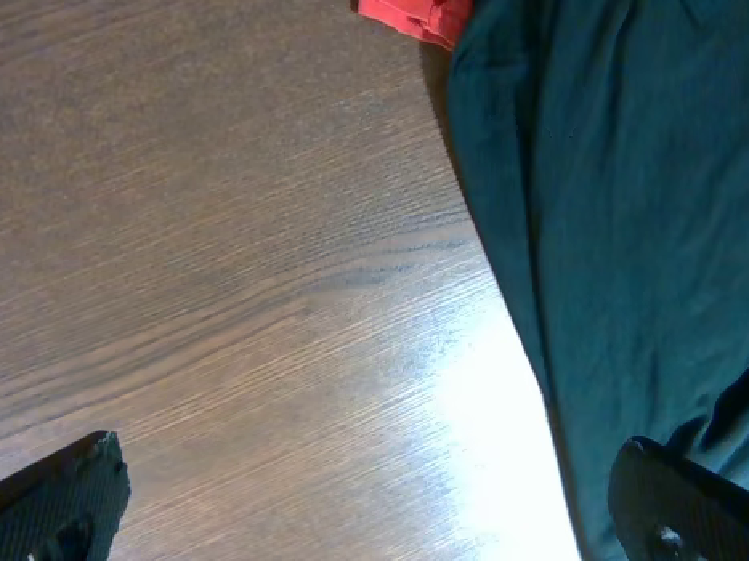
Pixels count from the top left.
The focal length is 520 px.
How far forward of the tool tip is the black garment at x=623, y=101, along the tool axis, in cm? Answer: 23.8
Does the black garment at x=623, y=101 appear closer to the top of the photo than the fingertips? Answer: yes
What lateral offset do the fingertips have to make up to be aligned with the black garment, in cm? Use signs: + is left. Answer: -14.4
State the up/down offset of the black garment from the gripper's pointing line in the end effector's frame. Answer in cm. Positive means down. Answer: -3.6
